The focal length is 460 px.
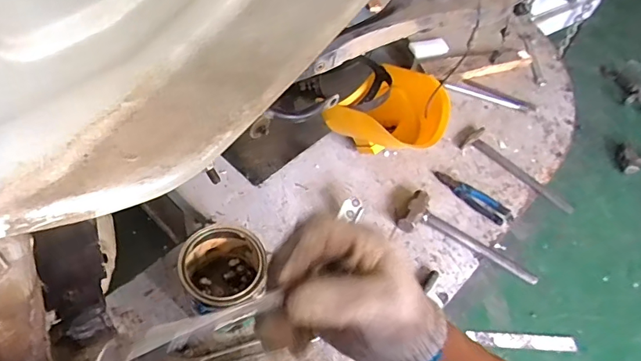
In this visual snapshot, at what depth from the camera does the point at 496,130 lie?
1.362 metres

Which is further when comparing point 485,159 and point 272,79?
point 485,159

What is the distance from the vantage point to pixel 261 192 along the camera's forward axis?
112.4 cm

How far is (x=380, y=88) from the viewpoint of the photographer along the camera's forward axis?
1.266m

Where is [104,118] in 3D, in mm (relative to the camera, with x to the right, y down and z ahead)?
(-60, -17, 125)

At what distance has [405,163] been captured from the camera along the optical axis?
4.061ft

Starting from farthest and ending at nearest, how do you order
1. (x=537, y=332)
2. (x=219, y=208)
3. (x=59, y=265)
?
(x=537, y=332)
(x=219, y=208)
(x=59, y=265)

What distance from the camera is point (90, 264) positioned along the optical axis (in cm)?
31.5

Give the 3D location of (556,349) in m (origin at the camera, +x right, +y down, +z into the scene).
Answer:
(0.757, 0.543, 1.539)

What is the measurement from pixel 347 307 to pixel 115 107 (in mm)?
185

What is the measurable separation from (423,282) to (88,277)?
83.5cm

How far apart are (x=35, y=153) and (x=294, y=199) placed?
1.012 m

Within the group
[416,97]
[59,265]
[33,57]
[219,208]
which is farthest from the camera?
[416,97]

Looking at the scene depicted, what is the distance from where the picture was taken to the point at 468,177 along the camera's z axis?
4.062 feet

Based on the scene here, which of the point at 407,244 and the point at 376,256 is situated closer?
the point at 376,256

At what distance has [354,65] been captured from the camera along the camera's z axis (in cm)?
203.4

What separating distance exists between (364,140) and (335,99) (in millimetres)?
294

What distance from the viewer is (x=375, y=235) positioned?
0.313 m

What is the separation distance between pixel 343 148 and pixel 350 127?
131mm

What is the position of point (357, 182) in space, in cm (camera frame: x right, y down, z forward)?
(9.1, 0.6, 118.3)

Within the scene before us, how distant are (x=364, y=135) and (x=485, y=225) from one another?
370mm

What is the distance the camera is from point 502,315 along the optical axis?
161.1 centimetres

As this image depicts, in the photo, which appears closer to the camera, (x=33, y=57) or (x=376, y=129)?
(x=33, y=57)
